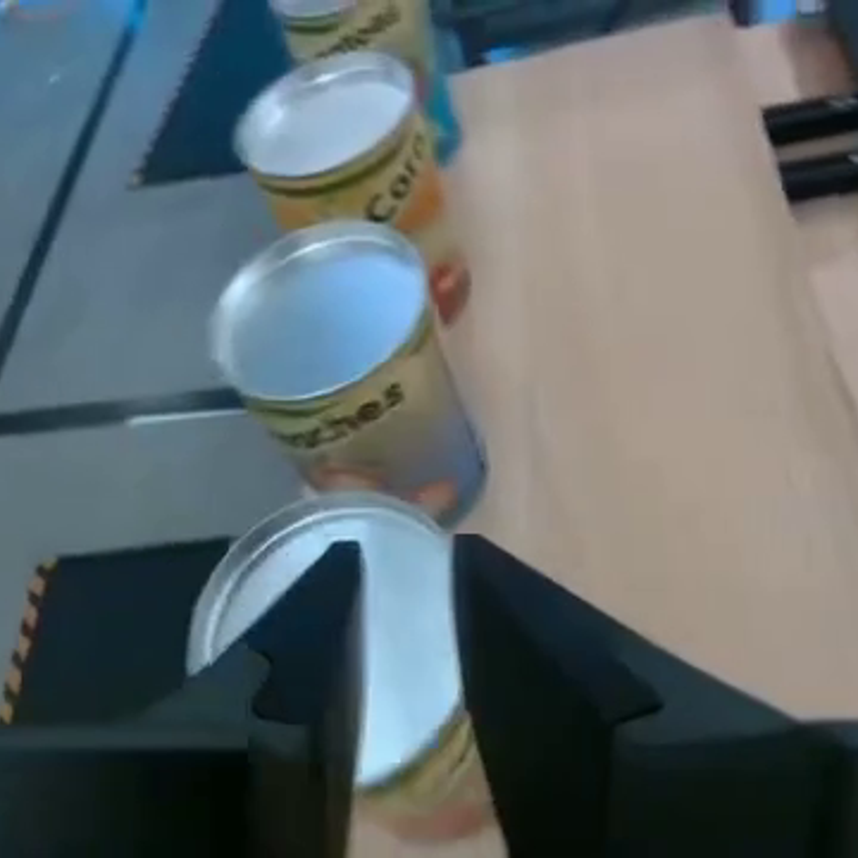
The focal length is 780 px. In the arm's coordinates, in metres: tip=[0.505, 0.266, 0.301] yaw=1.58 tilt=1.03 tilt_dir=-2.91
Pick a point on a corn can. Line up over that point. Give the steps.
Corn can: pixel (423, 680)
Where the gripper would land: (545, 791)
Gap right in the picture ≈ -0.010 m
Gap up in the picture ≈ 0.000 m
Picture right, in the arm's axes = (cos(yaw), sin(yaw)) = (cos(1.58), sin(1.58)) = (-0.009, 1.000)
Picture up, in the arm's axes = (-sin(yaw), cos(yaw)) = (-1.000, -0.009)
Move = gap right × picture right + gap up × picture up = -0.010 × (-0.009, 1.000) + 0.000 × (-1.000, -0.009) = (0.000, -0.010) m
Target = tip + move = (0.505, 0.266) + (0.000, -0.010) = (0.505, 0.256) m
Distance to move = √(0.000² + (-0.010)²) = 0.010 m
Lined up to begin with (within 0.02 m)? 0.010 < 0.02, so yes
